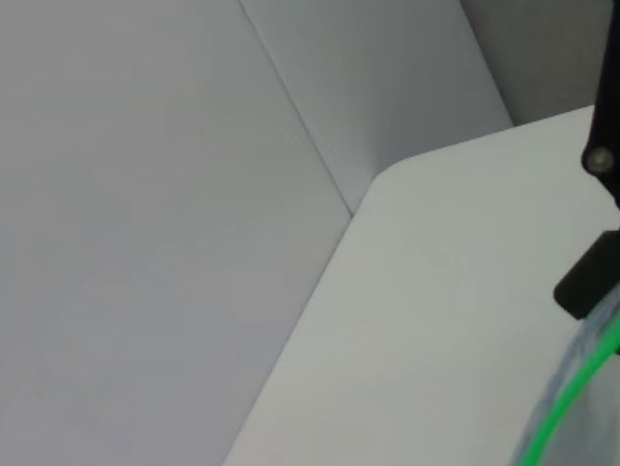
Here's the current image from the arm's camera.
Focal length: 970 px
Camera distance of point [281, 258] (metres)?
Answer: 0.617 metres
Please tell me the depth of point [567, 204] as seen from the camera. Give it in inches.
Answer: 23.4 inches
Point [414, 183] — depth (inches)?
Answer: 28.2 inches
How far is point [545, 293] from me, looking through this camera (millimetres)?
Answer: 529 millimetres
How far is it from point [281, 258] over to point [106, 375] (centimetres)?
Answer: 18.0 centimetres
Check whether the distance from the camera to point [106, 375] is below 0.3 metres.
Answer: no
